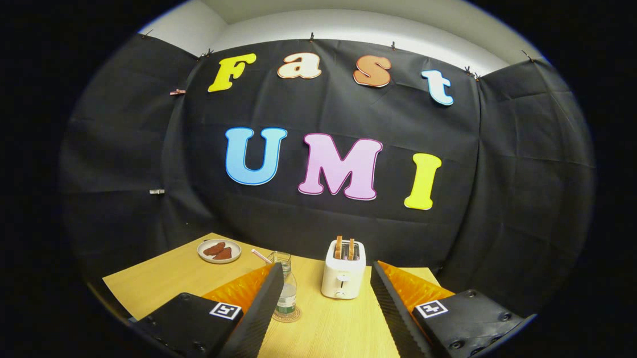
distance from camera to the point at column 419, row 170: 0.757 m.
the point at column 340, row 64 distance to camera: 0.801 m.
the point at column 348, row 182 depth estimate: 0.796 m.
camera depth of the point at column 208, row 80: 0.903 m.
